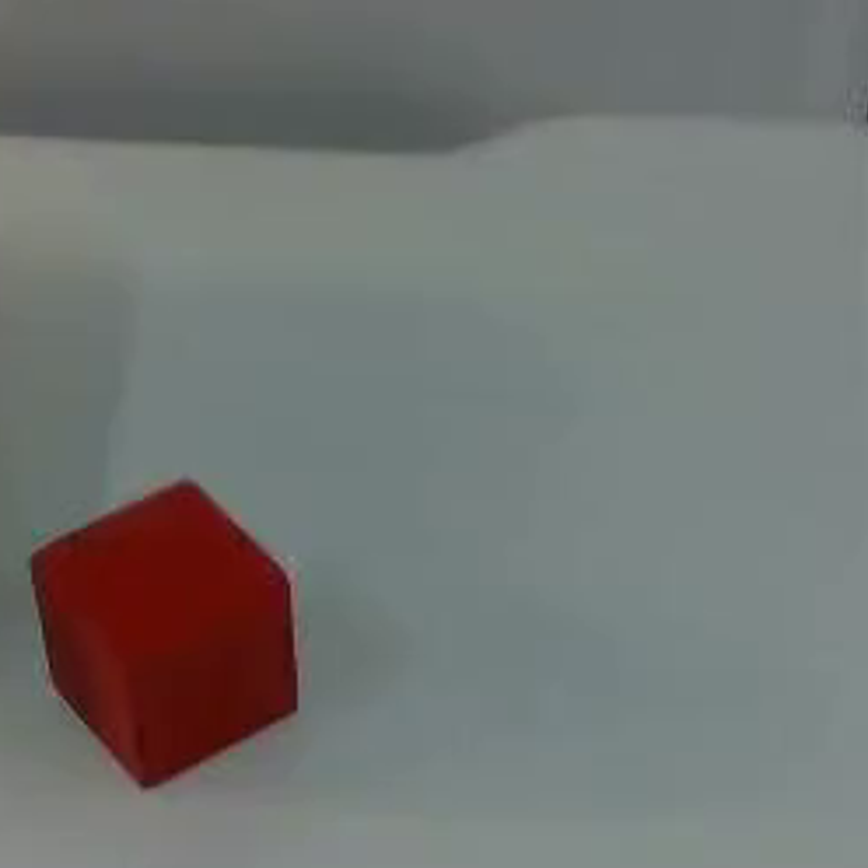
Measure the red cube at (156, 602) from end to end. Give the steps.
True size ~ 6.8 cm
Opposite edges: (112, 513), (229, 748)
Apparent size = sqrt((229 - 112)**2 + (748 - 513)**2) = 263 px
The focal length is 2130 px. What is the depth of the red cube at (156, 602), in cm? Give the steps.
Distance from the camera = focal length * true size / apparent size = 2130 * 6.8 / 263 = 55.1 cm
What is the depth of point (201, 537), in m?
0.542
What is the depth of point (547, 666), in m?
0.575
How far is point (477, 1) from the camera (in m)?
0.739
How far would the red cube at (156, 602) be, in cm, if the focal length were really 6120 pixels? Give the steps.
Distance from the camera = focal length * true size / apparent size = 6120 * 6.8 / 263 = 158.2 cm
